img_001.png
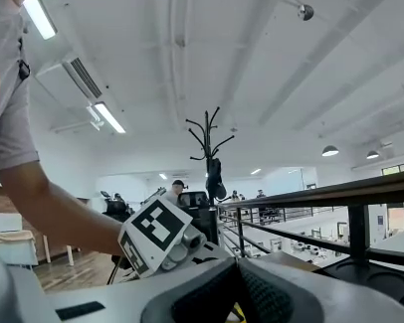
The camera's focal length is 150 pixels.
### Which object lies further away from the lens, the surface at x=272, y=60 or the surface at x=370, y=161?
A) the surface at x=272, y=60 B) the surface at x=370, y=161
B)

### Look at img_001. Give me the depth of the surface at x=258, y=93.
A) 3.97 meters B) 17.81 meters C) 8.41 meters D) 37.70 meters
A)

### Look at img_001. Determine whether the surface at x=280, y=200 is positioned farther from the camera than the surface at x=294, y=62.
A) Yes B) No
B)

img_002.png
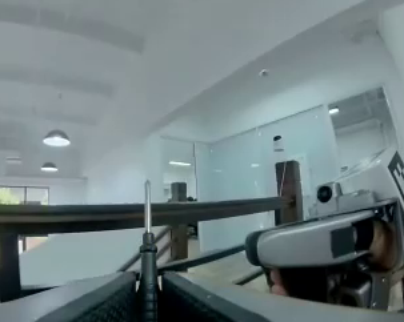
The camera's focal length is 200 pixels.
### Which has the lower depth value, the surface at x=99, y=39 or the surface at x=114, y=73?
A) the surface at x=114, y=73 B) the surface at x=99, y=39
B)

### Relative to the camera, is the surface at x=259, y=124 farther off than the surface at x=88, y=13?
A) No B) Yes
B)

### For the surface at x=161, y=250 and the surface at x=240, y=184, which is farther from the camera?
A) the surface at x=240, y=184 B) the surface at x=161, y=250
A)

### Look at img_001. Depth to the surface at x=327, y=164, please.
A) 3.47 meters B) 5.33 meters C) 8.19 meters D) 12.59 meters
B)

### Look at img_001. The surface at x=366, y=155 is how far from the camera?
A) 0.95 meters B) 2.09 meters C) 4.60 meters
C)

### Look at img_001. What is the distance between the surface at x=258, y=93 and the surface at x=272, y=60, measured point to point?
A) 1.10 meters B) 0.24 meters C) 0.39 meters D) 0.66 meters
A)

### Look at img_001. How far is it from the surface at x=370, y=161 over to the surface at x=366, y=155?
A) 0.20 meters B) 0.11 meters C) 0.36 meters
C)

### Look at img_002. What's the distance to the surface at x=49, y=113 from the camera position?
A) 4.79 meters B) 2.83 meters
A)

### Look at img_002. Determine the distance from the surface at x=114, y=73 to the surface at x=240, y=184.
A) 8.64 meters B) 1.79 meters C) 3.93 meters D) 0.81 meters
C)

